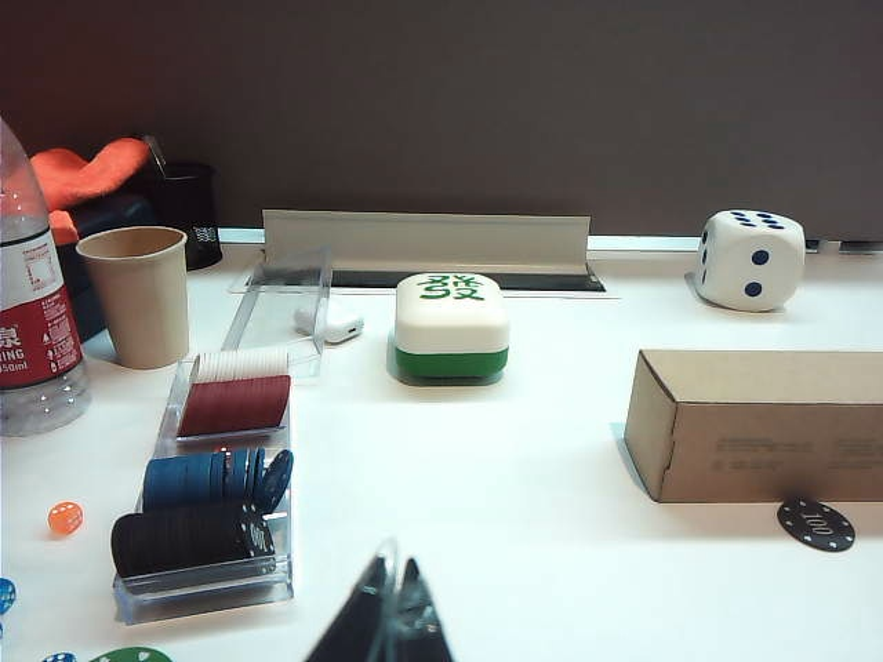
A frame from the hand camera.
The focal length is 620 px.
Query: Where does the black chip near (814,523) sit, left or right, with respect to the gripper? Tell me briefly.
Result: Right!
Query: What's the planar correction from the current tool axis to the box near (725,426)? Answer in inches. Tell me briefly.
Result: It's 6.0 inches right and 5.1 inches down.
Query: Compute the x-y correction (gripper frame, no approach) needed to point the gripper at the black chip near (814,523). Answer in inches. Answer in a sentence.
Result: It's 8.1 inches right and 7.1 inches down in the gripper's frame.
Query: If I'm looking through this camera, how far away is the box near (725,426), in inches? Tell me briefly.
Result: About 13.3 inches.
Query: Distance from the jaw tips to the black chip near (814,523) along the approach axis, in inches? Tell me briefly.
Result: 7.4 inches.
